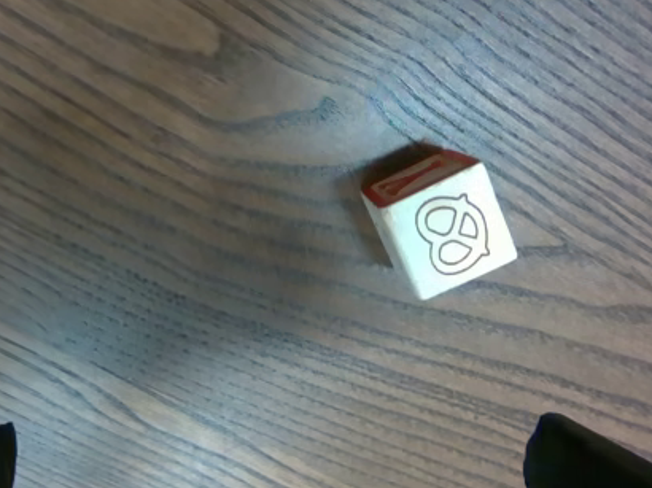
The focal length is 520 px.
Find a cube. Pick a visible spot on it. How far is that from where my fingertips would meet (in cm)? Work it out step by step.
Where the fingertips would meet: pixel (246, 443), depth: about 9.5 cm
Cube: pixel (431, 204), depth: about 13.8 cm
Ahead = object depth - fingertip depth = 13.8 - 9.5 = 4.3 cm
Right of the fingertips: about 4.9 cm
Down from the fingertips: about -4.9 cm
Distance = sqrt(ahead^2 + right^2 + down^2) = sqrt(4.3^2 + 4.9^2 + (-4.9)^2) = 8.2 cm
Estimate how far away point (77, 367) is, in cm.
18.9
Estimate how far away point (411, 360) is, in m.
0.188
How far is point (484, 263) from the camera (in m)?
0.143
